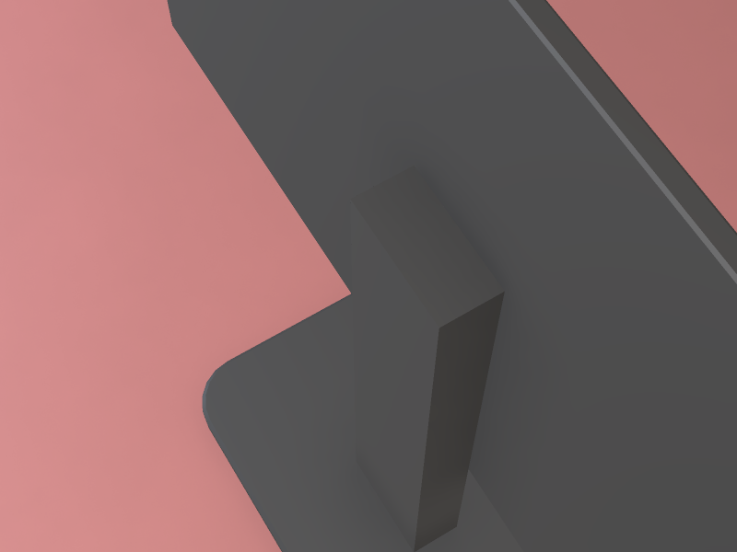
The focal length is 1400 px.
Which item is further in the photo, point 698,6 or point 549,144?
point 698,6

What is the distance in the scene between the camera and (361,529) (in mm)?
693

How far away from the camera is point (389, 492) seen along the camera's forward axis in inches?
26.30

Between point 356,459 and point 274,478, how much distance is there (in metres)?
0.043

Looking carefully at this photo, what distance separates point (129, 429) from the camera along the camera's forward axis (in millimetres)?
727

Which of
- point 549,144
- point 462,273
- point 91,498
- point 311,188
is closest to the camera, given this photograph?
point 549,144

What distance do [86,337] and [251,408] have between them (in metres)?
0.102

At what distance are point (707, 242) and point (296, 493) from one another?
418mm

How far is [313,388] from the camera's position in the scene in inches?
28.58

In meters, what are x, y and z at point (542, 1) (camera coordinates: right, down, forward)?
(0.043, -0.067, 0.344)

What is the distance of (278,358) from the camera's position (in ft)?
2.406

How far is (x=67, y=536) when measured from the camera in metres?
0.701

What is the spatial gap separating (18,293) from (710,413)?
0.490 metres

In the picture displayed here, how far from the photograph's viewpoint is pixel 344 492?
2.301ft

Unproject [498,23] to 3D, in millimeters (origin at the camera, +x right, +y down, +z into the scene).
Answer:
(33, -64, 357)

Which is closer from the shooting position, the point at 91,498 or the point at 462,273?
the point at 462,273

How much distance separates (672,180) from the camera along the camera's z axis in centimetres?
32.1

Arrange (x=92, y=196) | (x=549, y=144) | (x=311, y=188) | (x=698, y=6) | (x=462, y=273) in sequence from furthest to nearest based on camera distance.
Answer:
(x=698, y=6), (x=92, y=196), (x=311, y=188), (x=462, y=273), (x=549, y=144)

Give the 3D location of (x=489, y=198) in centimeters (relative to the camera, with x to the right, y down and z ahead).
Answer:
(3.7, -2.4, 42.6)

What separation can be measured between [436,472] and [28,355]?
26.5 centimetres

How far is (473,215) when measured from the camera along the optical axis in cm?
44.8

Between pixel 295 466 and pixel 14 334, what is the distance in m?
0.171
